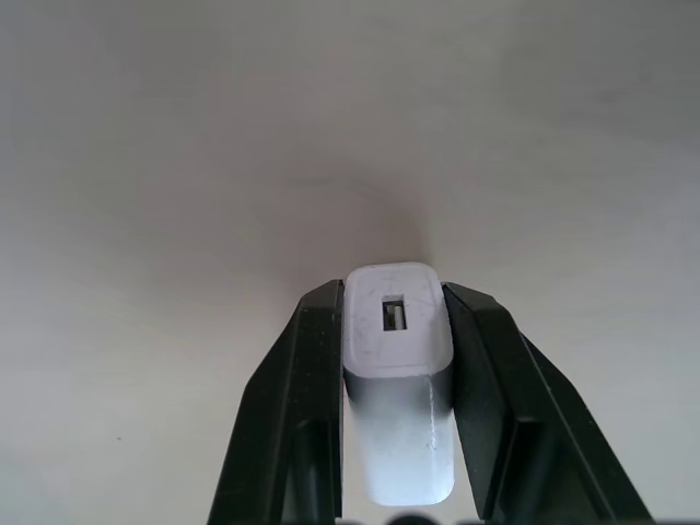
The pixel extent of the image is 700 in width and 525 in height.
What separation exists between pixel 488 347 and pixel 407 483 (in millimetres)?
46

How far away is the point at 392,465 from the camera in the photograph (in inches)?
3.67

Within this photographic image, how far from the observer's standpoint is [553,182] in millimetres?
95

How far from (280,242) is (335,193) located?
0.74 inches

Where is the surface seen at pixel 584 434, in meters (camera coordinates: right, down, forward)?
(0.033, 0.024, 0.061)

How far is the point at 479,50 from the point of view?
82mm

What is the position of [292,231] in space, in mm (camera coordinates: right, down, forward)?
(-14, -8, 103)

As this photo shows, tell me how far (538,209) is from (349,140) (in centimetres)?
4.6

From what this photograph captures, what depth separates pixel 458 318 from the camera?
0.270 feet

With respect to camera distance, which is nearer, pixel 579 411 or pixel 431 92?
pixel 579 411

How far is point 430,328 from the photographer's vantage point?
0.278ft

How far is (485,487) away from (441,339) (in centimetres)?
2.6

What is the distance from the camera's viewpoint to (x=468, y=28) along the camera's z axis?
0.080m

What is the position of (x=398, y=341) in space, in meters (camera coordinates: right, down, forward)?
(0.009, 0.015, 0.083)

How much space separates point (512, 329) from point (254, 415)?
0.143 ft

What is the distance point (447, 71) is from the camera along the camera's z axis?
0.084m

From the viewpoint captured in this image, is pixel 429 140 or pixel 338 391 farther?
pixel 429 140

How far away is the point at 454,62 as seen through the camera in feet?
0.272

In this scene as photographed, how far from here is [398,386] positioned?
7.9 cm
